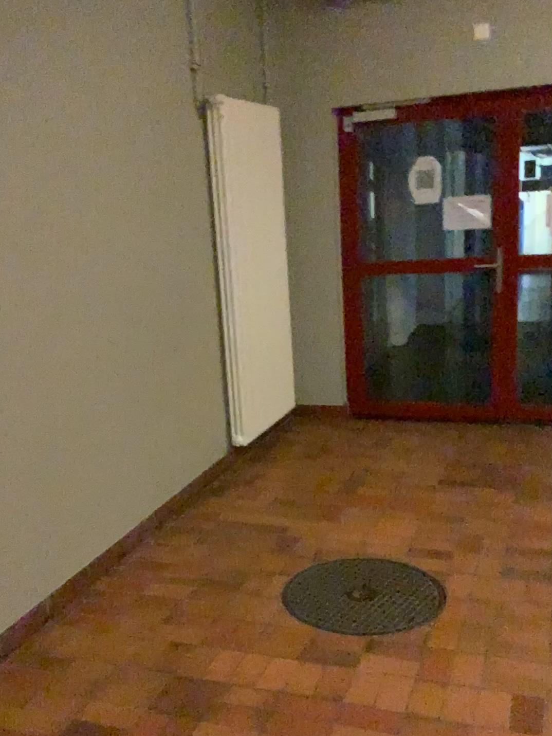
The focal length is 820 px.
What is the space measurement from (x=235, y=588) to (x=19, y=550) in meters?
0.90

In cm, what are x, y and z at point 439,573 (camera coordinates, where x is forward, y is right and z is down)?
(345, 69, 86)

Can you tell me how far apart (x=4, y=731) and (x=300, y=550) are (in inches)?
63.4

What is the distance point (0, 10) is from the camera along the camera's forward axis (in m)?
2.97

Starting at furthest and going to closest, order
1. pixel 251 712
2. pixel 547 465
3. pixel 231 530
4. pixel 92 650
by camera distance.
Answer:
pixel 547 465, pixel 231 530, pixel 92 650, pixel 251 712

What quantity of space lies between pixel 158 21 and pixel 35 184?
1.41 metres

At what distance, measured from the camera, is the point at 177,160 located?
14.4 ft

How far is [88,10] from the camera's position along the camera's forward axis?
351cm

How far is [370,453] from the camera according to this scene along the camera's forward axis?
4965 mm

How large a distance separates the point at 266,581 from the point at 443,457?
69.3 inches

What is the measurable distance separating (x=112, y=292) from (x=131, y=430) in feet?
2.24

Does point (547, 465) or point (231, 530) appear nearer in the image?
point (231, 530)

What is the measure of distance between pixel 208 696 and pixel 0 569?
933mm

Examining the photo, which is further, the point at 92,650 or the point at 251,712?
the point at 92,650

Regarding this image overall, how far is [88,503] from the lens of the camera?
11.8 feet

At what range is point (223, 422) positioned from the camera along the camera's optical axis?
4862 mm

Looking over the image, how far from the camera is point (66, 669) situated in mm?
2842

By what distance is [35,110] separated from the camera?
10.4 ft

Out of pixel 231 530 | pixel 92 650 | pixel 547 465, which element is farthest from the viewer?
pixel 547 465

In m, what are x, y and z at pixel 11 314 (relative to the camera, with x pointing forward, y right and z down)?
(3.06, -0.99, -0.20)

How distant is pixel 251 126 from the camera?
196 inches

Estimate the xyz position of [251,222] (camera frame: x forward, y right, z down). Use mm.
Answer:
(4954, -152, -872)
